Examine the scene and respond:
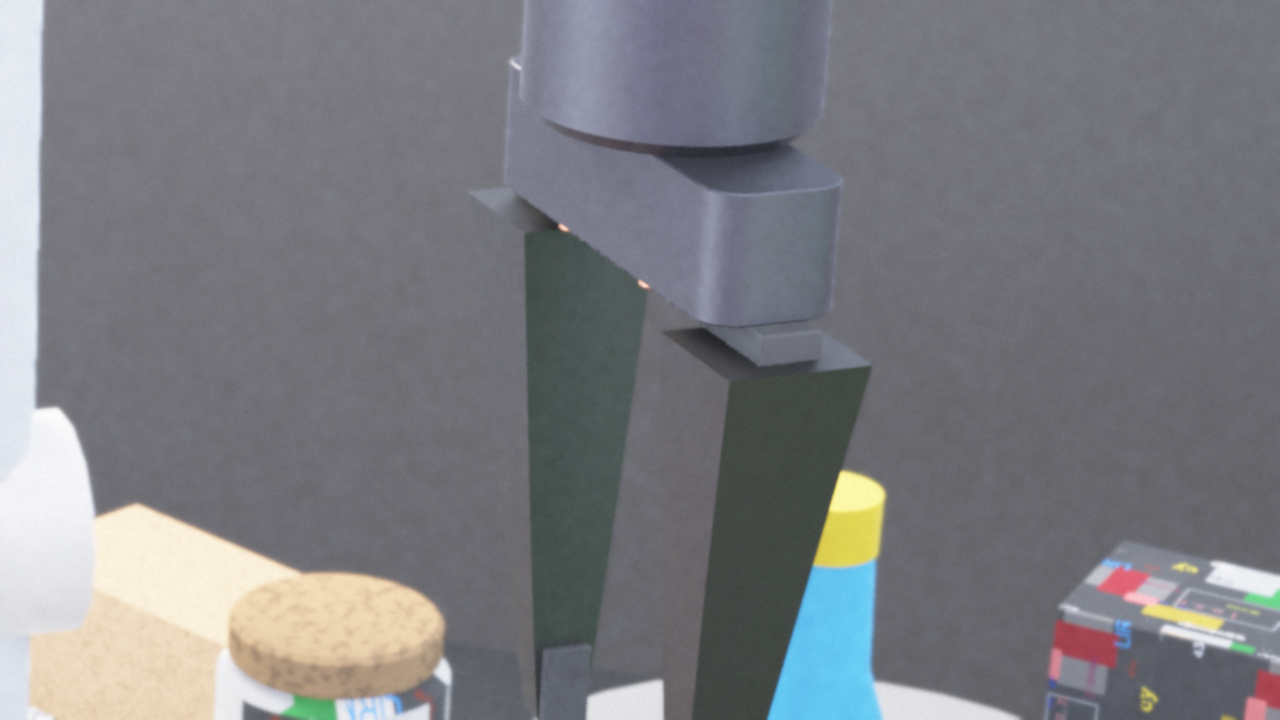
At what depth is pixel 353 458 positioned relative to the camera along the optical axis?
1.840 meters

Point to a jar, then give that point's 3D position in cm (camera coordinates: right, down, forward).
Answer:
(333,653), at (-9.8, 9.4, 127.9)

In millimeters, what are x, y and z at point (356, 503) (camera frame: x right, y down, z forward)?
(-131, 66, 1847)

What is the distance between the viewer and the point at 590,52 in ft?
2.352

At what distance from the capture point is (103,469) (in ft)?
6.158

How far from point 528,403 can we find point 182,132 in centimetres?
104.5

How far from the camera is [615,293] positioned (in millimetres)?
788

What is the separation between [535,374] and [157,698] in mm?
675

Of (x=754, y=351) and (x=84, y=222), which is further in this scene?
(x=84, y=222)

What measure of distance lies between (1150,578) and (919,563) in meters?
0.608

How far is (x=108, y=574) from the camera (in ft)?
4.760

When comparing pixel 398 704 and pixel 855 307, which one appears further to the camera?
pixel 855 307

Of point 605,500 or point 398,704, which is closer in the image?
point 605,500

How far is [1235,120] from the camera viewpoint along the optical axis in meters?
1.679

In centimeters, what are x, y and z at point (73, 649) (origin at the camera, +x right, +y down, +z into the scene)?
(-20.7, 10.6, 145.6)

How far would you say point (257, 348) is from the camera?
183.5 centimetres

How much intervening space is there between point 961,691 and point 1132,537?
0.111m

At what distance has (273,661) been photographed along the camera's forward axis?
4.200 feet
